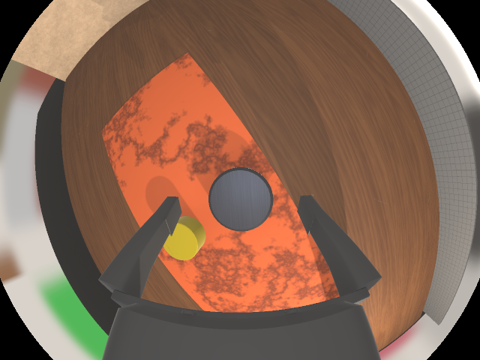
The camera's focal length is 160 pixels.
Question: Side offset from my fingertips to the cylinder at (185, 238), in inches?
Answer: Should be 3.0 in to the left.

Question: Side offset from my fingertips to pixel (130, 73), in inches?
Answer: Should be 9.9 in to the left.

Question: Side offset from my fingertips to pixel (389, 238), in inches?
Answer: Should be 12.1 in to the right.

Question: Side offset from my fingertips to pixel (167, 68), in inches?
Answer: Should be 5.5 in to the left.

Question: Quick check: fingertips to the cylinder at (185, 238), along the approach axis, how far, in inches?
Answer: Looks like 1.7 in.

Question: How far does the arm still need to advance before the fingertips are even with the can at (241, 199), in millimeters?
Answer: About 66 mm along the axis.

